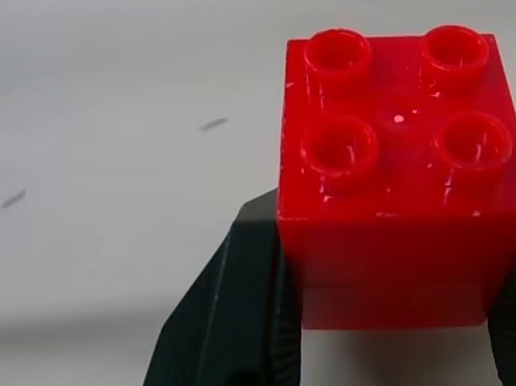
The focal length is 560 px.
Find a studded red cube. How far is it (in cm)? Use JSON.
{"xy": [409, 207], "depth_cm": 6.6}
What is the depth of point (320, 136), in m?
0.068
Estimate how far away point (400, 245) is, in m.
0.070
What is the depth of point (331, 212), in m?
0.066
